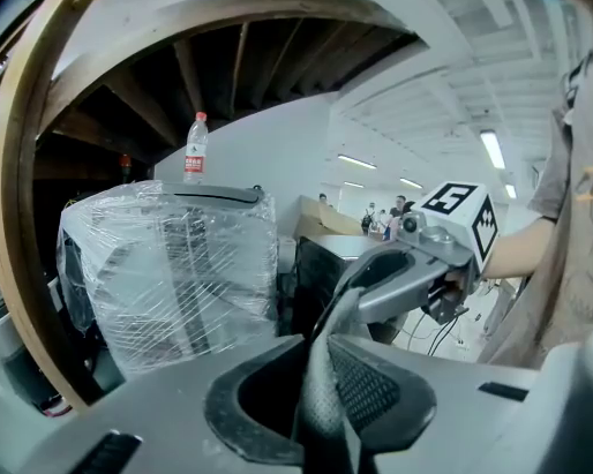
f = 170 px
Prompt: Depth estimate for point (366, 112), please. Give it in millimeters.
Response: 2240

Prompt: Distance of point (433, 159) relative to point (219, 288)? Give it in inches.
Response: 186

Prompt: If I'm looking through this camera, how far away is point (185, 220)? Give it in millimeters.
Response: 402

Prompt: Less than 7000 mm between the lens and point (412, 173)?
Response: Yes.

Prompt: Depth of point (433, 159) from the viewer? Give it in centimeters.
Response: 318

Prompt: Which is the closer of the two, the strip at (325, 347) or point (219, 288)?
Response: strip at (325, 347)

